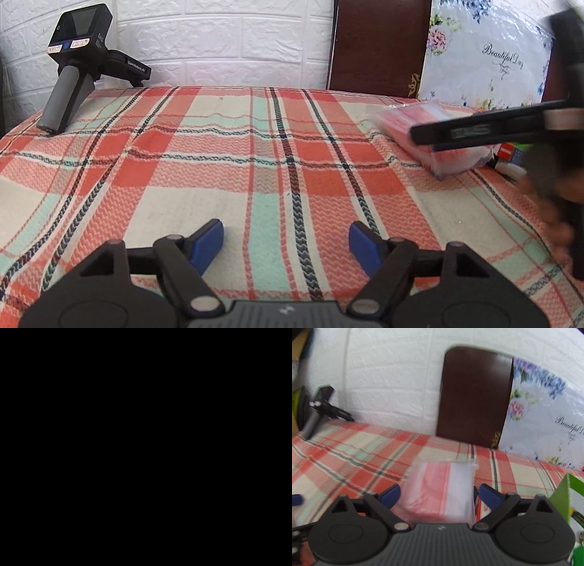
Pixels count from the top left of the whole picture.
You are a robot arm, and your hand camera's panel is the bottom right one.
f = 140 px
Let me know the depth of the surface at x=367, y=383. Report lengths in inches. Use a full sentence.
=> Seen from the camera, the surface at x=367, y=383 lies at a depth of 13.5 in.
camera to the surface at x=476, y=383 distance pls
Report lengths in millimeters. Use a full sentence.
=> The camera is separated from the surface at x=476, y=383 by 280 mm.
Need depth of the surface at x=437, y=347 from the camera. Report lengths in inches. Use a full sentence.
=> The surface at x=437, y=347 appears at a camera distance of 10.4 in.
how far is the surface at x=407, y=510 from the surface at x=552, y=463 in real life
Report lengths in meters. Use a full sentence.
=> A string stretched from the surface at x=552, y=463 to the surface at x=407, y=510 would measure 0.422 m.
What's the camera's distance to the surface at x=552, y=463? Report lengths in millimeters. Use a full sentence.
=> From the lens, the surface at x=552, y=463 is about 315 mm away.
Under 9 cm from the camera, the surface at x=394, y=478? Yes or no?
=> No.
